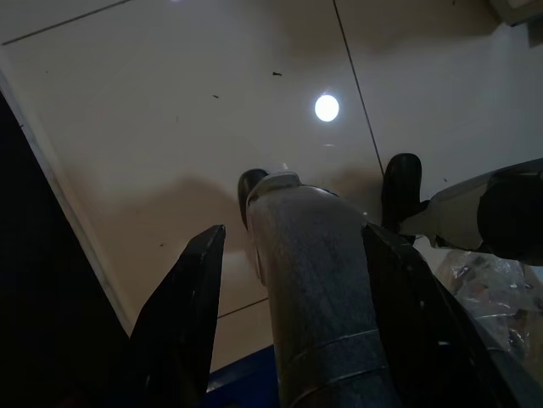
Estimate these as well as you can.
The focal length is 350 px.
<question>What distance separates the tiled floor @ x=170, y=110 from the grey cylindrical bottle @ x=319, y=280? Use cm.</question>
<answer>53.2 cm.</answer>
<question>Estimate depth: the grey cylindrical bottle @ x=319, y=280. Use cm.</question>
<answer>12.9 cm.</answer>
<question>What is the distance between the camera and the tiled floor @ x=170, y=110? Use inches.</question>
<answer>23.1 in.</answer>
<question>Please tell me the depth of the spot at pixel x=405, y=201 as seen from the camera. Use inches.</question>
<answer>25.4 in.</answer>
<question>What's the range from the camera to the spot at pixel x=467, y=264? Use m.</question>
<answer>0.698 m.</answer>
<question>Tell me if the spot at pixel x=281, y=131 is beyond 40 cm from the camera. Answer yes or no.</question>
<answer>Yes.</answer>
